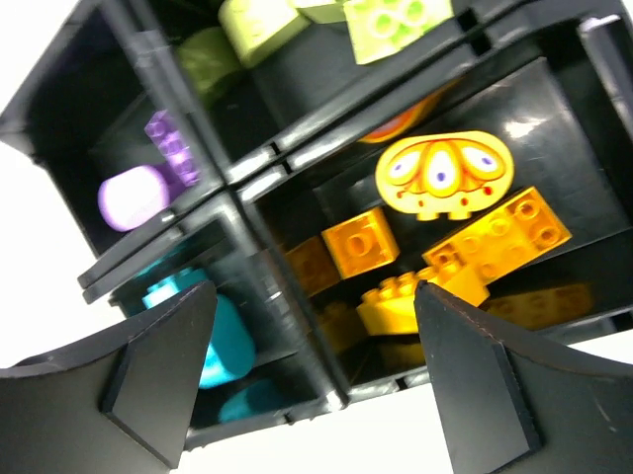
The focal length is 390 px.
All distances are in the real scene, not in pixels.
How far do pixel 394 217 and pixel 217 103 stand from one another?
11.9cm

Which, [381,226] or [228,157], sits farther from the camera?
[381,226]

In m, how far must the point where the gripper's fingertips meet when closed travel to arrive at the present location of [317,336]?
0.047

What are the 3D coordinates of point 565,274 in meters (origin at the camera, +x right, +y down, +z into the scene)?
(0.120, 0.018, 0.183)

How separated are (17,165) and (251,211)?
30.8cm

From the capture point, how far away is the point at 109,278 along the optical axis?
22.7 cm

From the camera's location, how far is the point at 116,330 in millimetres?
96

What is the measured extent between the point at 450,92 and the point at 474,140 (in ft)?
0.094

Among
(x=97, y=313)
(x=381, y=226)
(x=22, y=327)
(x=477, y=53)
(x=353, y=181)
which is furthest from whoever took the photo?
(x=22, y=327)

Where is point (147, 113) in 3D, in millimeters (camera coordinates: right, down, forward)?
(-122, -91, 286)

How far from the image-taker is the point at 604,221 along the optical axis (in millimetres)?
196

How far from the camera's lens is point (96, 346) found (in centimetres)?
8.5

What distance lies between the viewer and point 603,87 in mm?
153

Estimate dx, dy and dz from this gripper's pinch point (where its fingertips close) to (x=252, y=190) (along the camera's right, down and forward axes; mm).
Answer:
(-28, -42, 32)

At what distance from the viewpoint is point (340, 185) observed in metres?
0.243

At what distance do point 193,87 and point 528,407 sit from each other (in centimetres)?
18.2

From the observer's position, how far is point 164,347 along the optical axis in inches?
4.01

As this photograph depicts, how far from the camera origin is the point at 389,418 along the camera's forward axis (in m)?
0.273

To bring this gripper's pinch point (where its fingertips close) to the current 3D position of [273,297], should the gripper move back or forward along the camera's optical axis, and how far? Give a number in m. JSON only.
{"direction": "forward", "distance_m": 0.034}

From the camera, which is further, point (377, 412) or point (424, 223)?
point (377, 412)

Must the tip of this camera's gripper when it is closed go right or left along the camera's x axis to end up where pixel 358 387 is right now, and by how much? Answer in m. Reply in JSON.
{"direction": "right", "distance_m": 0.021}

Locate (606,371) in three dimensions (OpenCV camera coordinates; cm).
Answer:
(4.6, 2.1, 6.1)

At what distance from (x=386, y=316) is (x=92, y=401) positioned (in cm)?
16.2

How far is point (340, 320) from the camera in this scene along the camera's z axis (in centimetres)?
20.6

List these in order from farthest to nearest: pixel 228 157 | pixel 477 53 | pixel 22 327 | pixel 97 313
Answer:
1. pixel 22 327
2. pixel 97 313
3. pixel 228 157
4. pixel 477 53

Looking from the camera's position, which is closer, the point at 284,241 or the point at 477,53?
the point at 477,53

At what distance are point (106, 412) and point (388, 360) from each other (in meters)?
0.142
